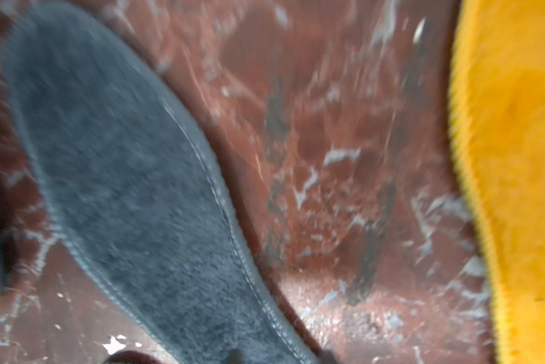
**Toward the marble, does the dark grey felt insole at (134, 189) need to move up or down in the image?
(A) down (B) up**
(B)

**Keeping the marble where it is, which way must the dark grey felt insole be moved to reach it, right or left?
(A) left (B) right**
(B)

